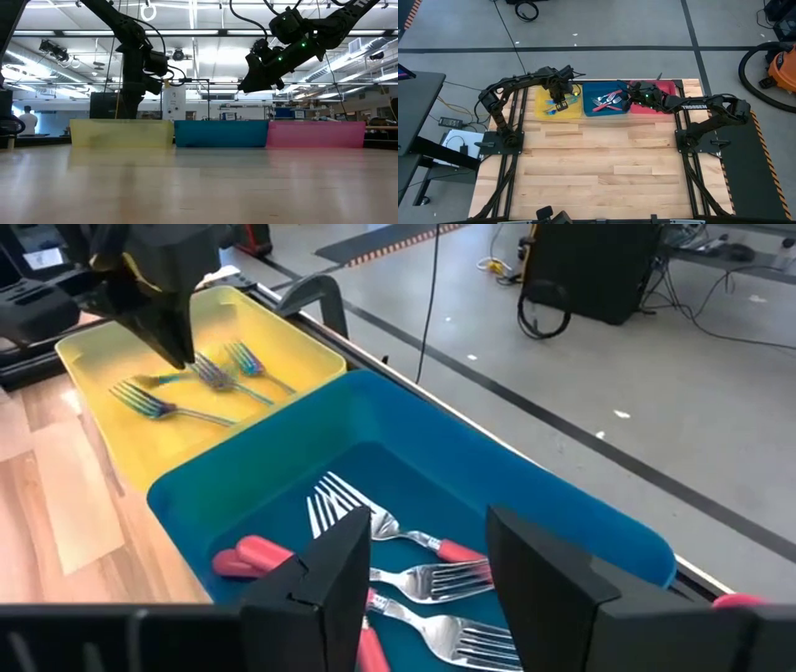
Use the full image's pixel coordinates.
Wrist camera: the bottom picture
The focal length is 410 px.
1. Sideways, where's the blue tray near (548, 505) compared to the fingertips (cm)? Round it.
Right: 9 centimetres
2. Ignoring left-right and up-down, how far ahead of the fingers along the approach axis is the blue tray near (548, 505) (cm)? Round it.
Approx. 13 centimetres
